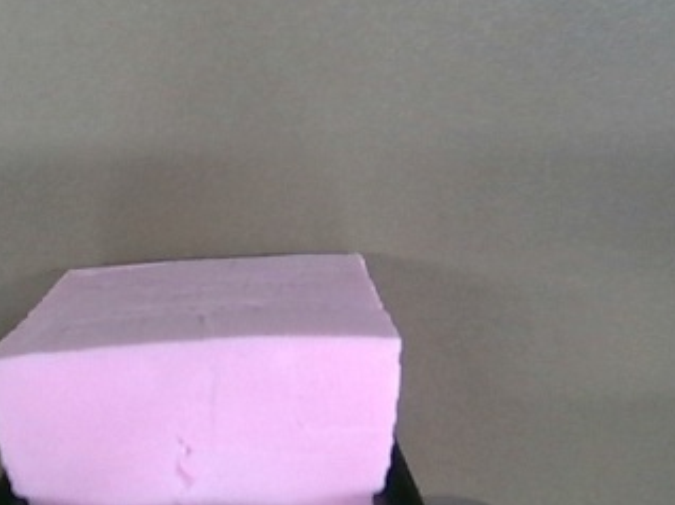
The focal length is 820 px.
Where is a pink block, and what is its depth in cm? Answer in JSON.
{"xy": [194, 412], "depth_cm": 11.9}
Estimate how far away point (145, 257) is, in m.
0.185
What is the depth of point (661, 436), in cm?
19.1
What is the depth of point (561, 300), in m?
0.187
